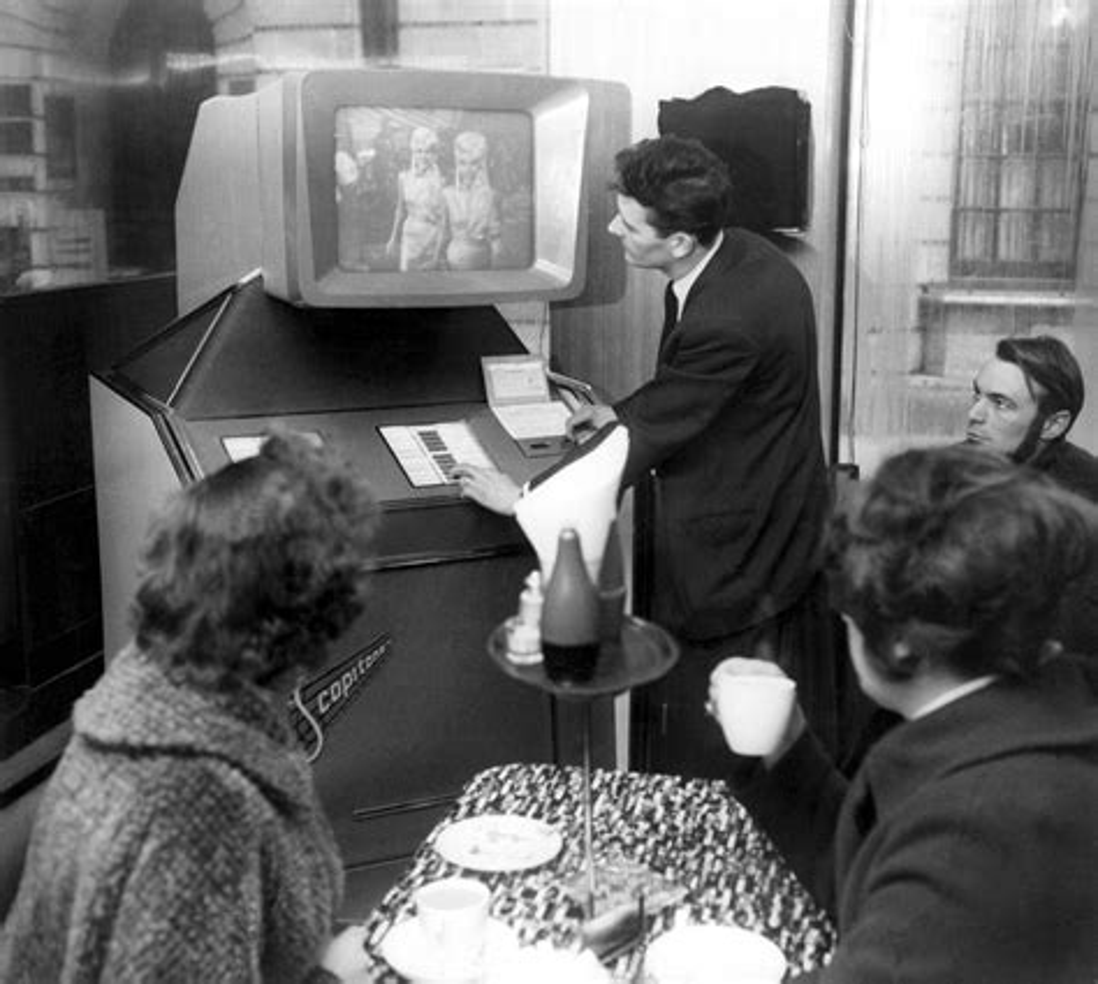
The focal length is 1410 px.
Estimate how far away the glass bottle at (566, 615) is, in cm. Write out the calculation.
Edges: (567, 528), (571, 682)
Real size ≈ 14.8 cm
Apparent size = √((571 - 567)² + (682 - 528)²) = 154 px
Distance = focal length · real size / apparent size = 1410 · 14.8 / 154 = 135.5 cm
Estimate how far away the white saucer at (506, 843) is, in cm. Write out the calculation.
Edges: (432, 843), (564, 843)
Real size ≈ 15.4 cm
Apparent size = 564 - 432 = 132 px
Distance = focal length · real size / apparent size = 1410 · 15.4 / 132 = 164.5 cm
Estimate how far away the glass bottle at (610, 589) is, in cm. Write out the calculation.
Edges: (612, 522), (612, 642)
Real size ≈ 12.4 cm
Apparent size = 642 - 522 = 120 px
Distance = focal length · real size / apparent size = 1410 · 12.4 / 120 = 145.7 cm
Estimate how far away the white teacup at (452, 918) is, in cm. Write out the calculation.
Edges: (452, 876), (452, 971)
Real size ≈ 9.0 cm
Apparent size = 971 - 876 = 95 px
Distance = focal length · real size / apparent size = 1410 · 9.0 / 95 = 133.6 cm
